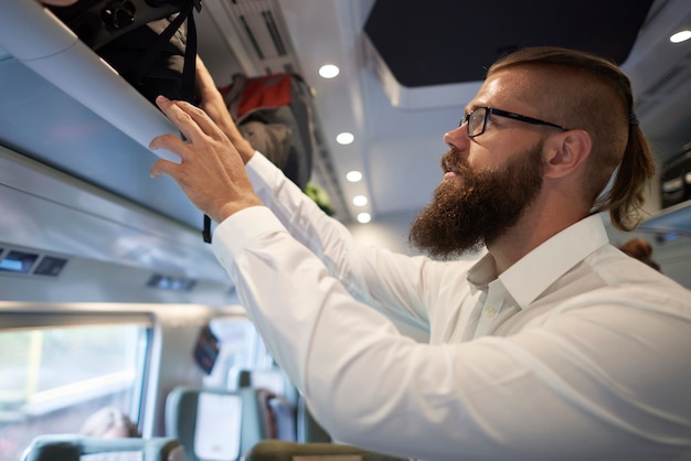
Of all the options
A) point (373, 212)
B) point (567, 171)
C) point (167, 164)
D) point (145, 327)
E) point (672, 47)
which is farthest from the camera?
point (373, 212)

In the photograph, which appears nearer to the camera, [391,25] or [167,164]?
[167,164]

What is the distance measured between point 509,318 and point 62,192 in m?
1.65

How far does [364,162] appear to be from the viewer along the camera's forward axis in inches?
152

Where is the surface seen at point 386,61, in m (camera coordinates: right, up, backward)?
(0.22, 0.90, -2.57)

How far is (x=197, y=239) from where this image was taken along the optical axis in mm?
2885

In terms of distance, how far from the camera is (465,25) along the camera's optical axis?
90.0 inches

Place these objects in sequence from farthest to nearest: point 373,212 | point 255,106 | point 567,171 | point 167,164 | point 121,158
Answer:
point 373,212 > point 255,106 > point 121,158 > point 567,171 > point 167,164

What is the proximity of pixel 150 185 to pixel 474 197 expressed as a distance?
1.32 metres

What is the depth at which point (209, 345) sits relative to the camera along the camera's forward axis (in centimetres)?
511

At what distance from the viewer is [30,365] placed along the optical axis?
121 inches

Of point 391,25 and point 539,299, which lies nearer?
point 539,299

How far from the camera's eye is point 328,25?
7.11ft

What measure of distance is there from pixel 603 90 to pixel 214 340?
15.5 feet

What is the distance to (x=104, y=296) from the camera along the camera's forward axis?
3.23m

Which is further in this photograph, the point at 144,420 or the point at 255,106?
the point at 144,420

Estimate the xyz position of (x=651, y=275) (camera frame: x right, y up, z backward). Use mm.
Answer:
(687, -100, -1089)

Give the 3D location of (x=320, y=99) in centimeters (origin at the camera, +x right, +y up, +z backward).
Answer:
(-15, 77, -284)

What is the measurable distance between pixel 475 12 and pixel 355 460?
195 centimetres

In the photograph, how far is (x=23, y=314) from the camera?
2678mm

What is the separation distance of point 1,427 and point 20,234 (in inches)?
56.5

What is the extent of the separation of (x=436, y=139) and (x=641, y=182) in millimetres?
2586

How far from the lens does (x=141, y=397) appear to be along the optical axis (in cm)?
411
